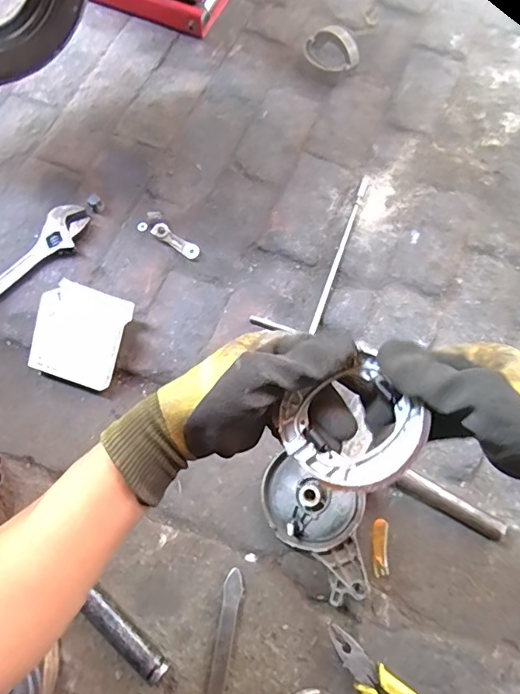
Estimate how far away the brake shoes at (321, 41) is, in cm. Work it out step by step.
Endpoints: (303, 50), (358, 50)
Real span ≈ 9.9 cm
Span in pixels = 358 - 303 = 55 px
Focal length ≈ 500 px
Depth = focal length · real span / span in pixels = 500 · 9.9 / 55 = 90.0 cm
